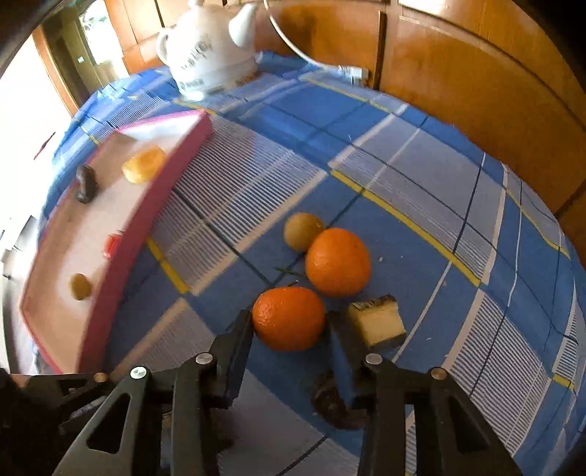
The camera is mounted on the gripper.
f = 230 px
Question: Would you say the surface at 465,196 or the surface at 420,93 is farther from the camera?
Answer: Farther: the surface at 420,93

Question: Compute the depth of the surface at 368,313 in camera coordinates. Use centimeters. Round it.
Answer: That's 11cm.

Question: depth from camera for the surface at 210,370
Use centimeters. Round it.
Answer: I'd say 7cm.

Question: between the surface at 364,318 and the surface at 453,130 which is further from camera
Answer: It's the surface at 453,130.

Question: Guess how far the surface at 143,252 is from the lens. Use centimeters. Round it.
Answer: The camera is 16cm from the surface at 143,252.

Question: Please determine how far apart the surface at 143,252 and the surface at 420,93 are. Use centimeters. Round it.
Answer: It's about 42cm.

